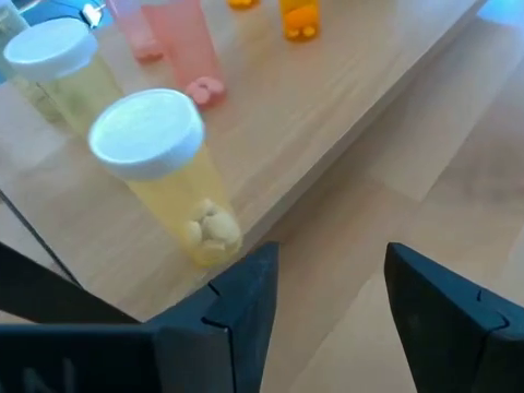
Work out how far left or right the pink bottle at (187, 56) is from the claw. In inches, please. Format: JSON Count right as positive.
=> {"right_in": -2.6}
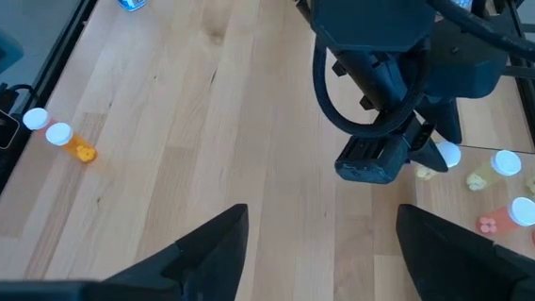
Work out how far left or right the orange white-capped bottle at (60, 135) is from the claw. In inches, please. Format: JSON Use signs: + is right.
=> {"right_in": -11.0}
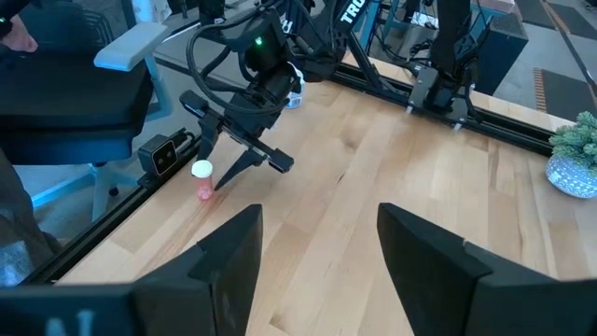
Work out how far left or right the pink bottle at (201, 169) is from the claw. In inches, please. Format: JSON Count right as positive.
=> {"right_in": -5.4}
